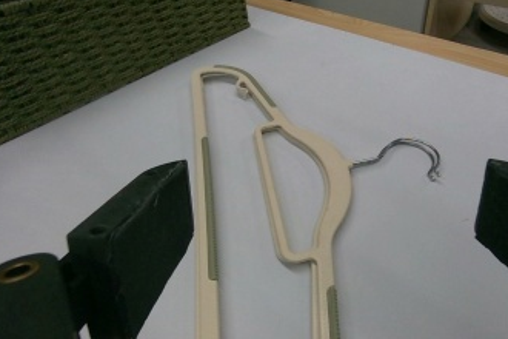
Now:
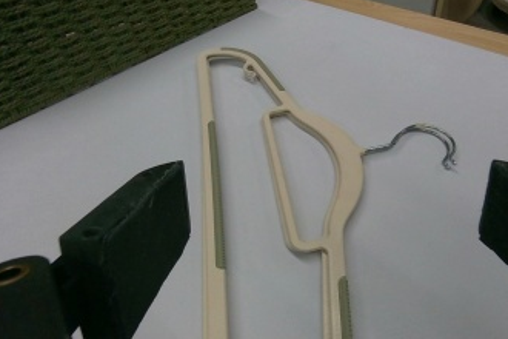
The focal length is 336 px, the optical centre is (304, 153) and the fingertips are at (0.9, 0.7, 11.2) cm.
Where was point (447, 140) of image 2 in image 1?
[432, 153]
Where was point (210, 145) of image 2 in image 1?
[203, 160]
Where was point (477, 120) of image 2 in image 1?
[461, 134]
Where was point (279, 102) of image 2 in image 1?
[270, 118]
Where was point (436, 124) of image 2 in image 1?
[422, 137]
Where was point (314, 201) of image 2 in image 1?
[304, 213]
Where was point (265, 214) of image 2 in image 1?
[256, 227]
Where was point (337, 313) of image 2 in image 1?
[326, 322]
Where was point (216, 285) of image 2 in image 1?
[208, 296]
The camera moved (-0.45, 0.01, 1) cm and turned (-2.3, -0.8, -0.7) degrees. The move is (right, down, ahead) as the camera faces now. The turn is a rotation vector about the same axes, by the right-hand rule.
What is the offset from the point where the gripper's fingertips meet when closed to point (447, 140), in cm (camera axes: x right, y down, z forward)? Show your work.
Match in image 1: (432, 153)
Lens distortion: small
Without the rotation = (432, 153) rotated by (2.3, 0.8, 0.7) degrees = (438, 141)
Shift in x = 438 - 447 = -9 px, too small to triangulate
Depth: about 28.9 cm
Right of the camera = (x - centre x) * depth / focal length = (447 - 304) * 28.9 / 336 = 12.3 cm
Down from the camera = (y - centre y) * depth / focal length = (140 - 153) * 28.9 / 336 = -1.1 cm
Offset = (right, down, depth) - fingertips = (12.3, -1.1, 28.9) - (0.9, 0.7, 11.2) = (11.4, -1.8, 17.7) cm
Between the fingers? no
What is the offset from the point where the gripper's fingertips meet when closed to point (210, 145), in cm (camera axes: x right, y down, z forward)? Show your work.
Match in image 1: (203, 160)
Lens distortion: small
Without the rotation = (203, 160) rotated by (2.3, 0.8, 0.7) degrees = (208, 145)
Shift in x = 208 - 210 = -2 px, too small to triangulate
Depth: about 30.1 cm
Right of the camera = (x - centre x) * depth / focal length = (210 - 304) * 30.1 / 336 = -8.4 cm
Down from the camera = (y - centre y) * depth / focal length = (145 - 153) * 30.1 / 336 = -0.7 cm
Offset = (right, down, depth) - fingertips = (-8.4, -0.7, 30.1) - (0.9, 0.7, 11.2) = (-9.3, -1.4, 18.9) cm
Between the fingers? no
